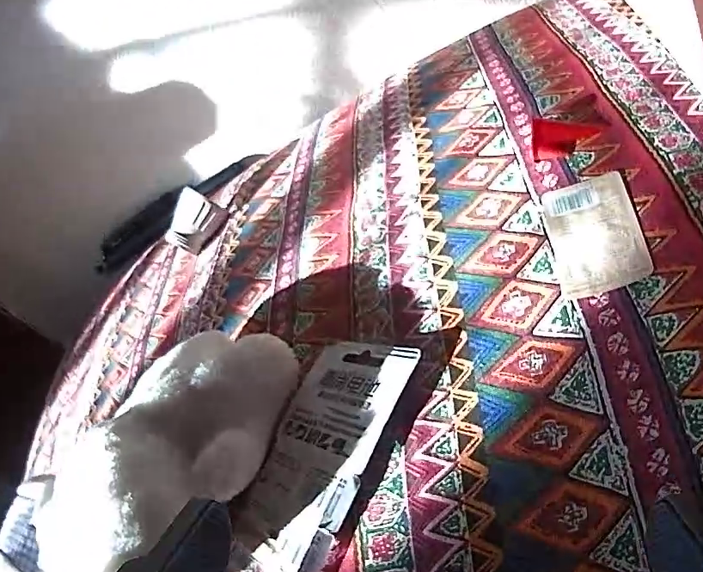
Prompt: Would the battery blister pack at pixel x=338, y=425 be farther from the viewpoint than the white ribbed cap at pixel x=193, y=220? Write 1 for yes and 0 for no.
Response: 0

Prompt: camera to the red scrap at pixel x=557, y=134 distance pls
(in inches) Digits only.
Response: 13.1

Prompt: Is the white plush toy at pixel x=174, y=451 less than 8 inches out from the lens? Write 1 for yes and 0 for no.
Response: 0

Prompt: What's the camera's distance to the surface at x=316, y=373 (inches)? Digits only.
Response: 13.2

Prompt: Determine whether the surface at x=47, y=27 is positioned at a distance of less than 39 inches from the camera. Write 1 for yes and 0 for no.
Response: 1

Prompt: What's the distance to the surface at x=548, y=336 from the camera position (inches)? Digits only.
Response: 9.8

